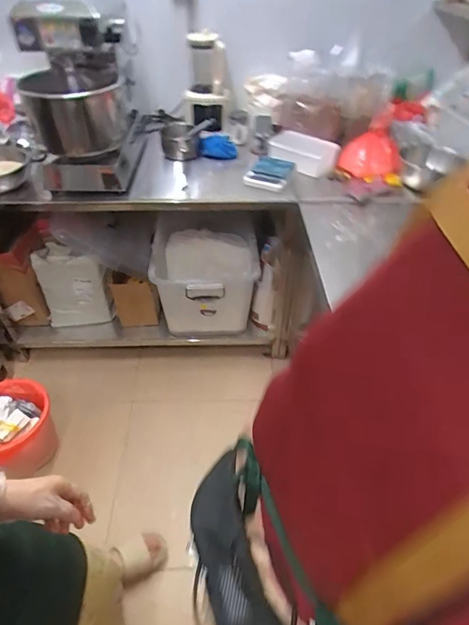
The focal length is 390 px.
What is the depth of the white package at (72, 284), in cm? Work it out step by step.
Endpoints: (53, 241), (72, 326)
True span: about 37.9 cm
Span in the image = sqrt((72 - 53)^2 + (326 - 241)^2) = 87 px
Distance = focal length * true span / span in the image = 390 * 37.9 / 87 = 169.9 cm
